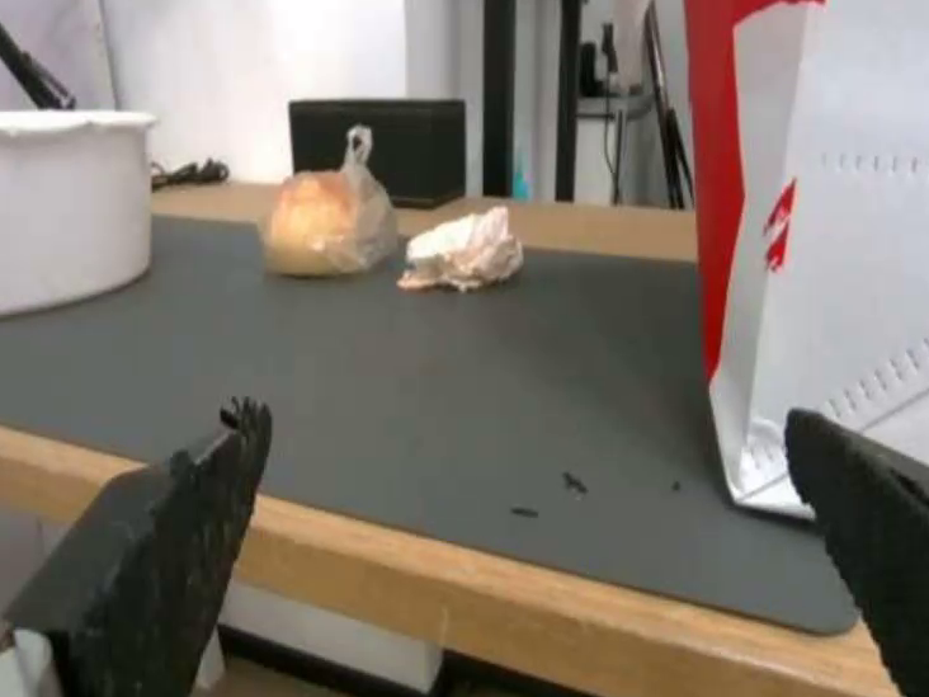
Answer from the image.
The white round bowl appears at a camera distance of 38.8 centimeters.
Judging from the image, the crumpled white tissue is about 9.2 centimeters long.
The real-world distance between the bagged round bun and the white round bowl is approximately 20.4 centimeters.
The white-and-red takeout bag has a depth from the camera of 18.7 centimeters.
